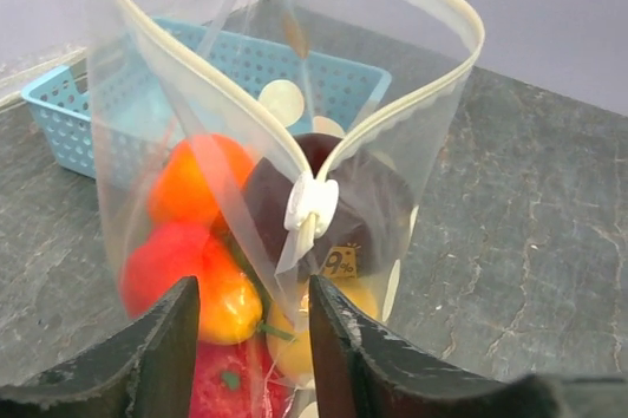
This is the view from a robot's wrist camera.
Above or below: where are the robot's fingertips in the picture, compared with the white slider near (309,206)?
below
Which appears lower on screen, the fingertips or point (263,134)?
the fingertips
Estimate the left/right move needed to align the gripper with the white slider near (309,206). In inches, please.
0.7 in right
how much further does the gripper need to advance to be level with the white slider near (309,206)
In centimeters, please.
1.0 cm
